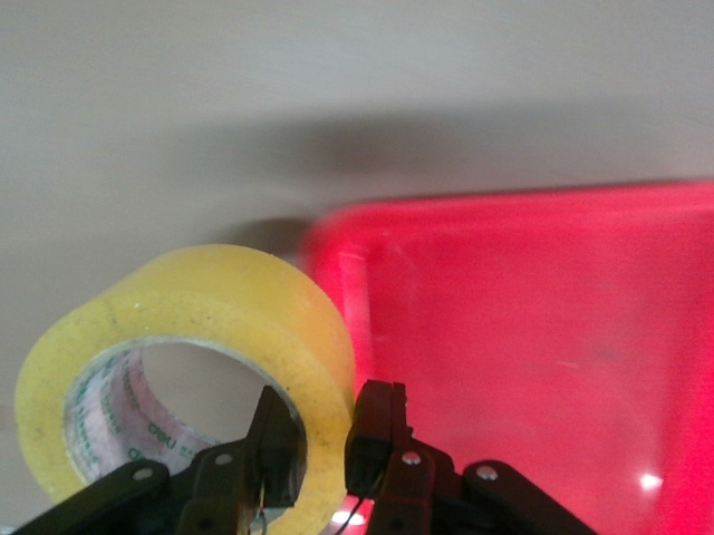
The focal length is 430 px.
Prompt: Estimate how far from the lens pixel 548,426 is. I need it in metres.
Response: 0.287 m

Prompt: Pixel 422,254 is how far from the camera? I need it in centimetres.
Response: 24.5 cm

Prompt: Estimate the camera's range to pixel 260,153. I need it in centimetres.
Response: 22.9 cm

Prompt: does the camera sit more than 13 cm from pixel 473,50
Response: yes

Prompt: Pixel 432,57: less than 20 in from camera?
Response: yes

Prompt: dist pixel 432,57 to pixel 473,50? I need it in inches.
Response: 0.8 in

